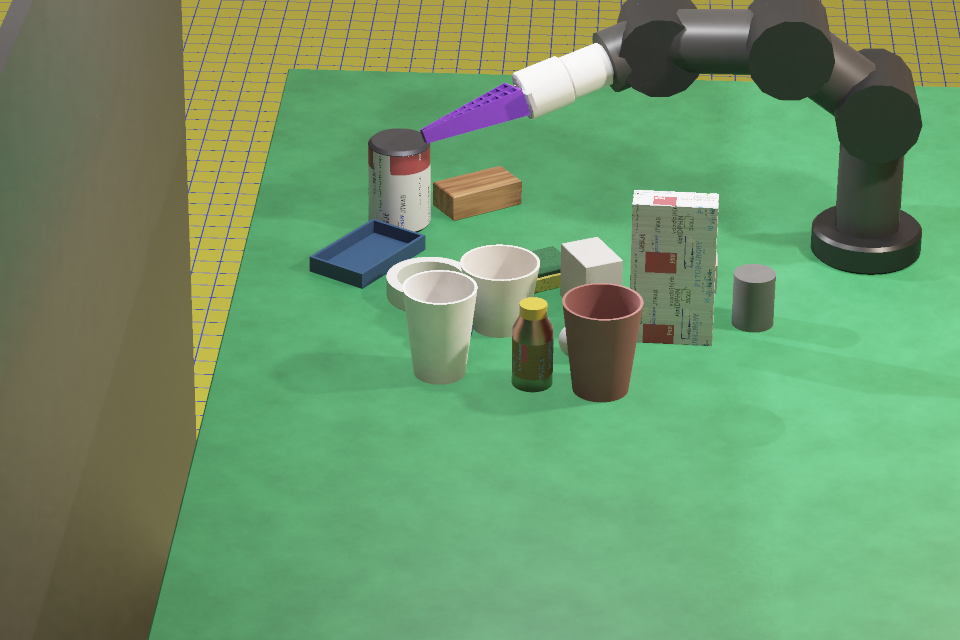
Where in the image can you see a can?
(399, 178)

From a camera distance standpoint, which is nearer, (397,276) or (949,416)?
(949,416)

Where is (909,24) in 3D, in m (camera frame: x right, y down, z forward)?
(0.846, -0.582, 6.750)

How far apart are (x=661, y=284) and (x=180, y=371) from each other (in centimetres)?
99.9

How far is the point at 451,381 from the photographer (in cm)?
375.6

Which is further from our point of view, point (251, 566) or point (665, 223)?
point (665, 223)

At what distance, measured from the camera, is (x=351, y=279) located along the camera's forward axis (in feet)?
12.988

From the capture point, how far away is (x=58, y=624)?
3.642 metres

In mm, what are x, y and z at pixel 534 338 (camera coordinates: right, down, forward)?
(59, 20, 3710)

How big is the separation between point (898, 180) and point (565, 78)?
40.5 cm

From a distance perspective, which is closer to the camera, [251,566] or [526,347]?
[251,566]

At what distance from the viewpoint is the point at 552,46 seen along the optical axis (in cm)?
663.8

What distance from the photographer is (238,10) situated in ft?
22.257

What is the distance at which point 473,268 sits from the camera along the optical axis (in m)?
3.873

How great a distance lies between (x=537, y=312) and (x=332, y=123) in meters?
0.743

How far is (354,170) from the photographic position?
4.237 m

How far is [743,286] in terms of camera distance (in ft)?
12.617

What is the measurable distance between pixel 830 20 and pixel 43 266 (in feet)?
11.544
